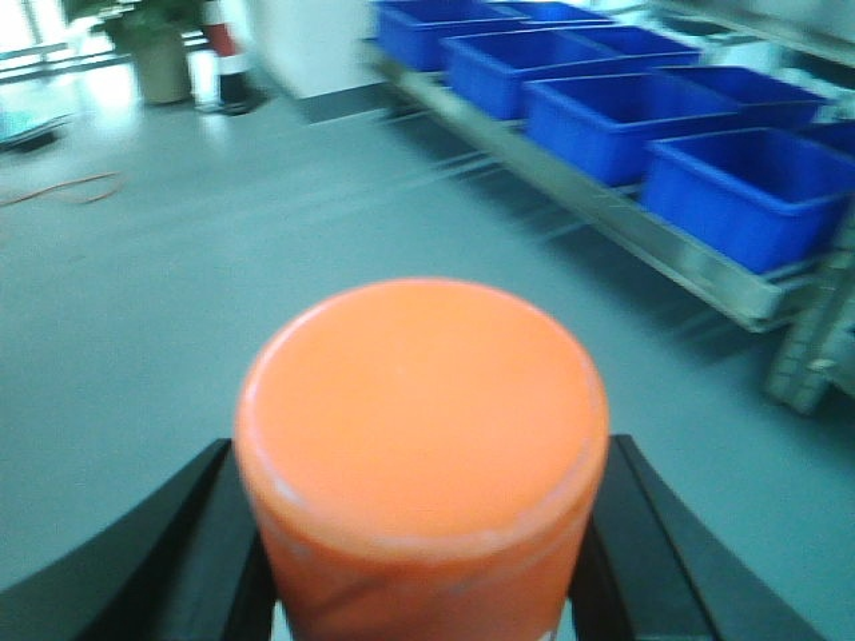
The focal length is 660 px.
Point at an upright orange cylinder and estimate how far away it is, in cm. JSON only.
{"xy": [421, 428], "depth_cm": 8.9}
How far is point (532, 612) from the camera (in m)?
0.092
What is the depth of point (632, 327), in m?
1.780
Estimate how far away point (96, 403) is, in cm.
157.1
